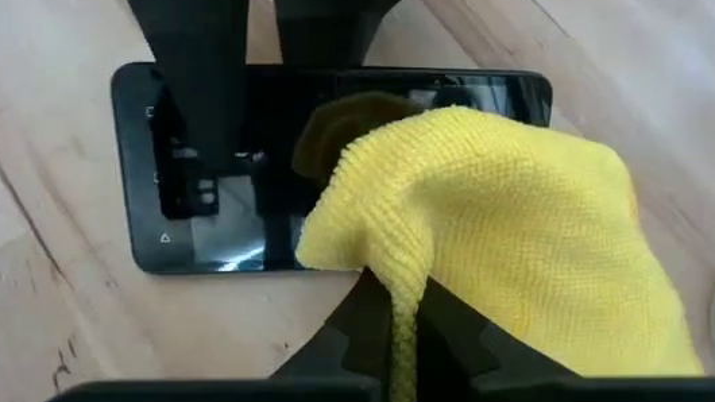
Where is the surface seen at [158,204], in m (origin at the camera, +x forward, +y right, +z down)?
(0.151, -0.069, 0.001)

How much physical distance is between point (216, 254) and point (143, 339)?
0.040m

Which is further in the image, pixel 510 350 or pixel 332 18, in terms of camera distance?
pixel 332 18

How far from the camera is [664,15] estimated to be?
0.251 meters

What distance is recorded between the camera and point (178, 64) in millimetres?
93

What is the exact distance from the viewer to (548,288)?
11.0 cm

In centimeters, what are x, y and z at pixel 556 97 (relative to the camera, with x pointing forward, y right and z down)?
(21.8, 9.9, -5.1)

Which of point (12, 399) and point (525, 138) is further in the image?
point (12, 399)

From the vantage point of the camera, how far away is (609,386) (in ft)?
0.111

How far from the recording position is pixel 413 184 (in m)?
0.093

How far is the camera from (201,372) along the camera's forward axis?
0.152 metres

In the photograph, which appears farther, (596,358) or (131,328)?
(131,328)

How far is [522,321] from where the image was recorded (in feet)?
0.357

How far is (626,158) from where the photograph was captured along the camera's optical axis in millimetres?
210

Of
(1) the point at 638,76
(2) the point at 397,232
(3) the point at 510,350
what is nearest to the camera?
(3) the point at 510,350

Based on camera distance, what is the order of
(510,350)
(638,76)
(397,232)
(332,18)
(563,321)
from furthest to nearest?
(638,76), (332,18), (563,321), (397,232), (510,350)

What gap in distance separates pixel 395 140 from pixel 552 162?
39 mm

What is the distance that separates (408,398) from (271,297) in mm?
91

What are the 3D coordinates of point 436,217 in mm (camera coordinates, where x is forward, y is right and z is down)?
(103, 18, 4)

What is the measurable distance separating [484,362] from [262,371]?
0.375ft

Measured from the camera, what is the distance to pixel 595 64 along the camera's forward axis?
0.754 ft

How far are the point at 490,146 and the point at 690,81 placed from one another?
0.680 ft

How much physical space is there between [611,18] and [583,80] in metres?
0.051
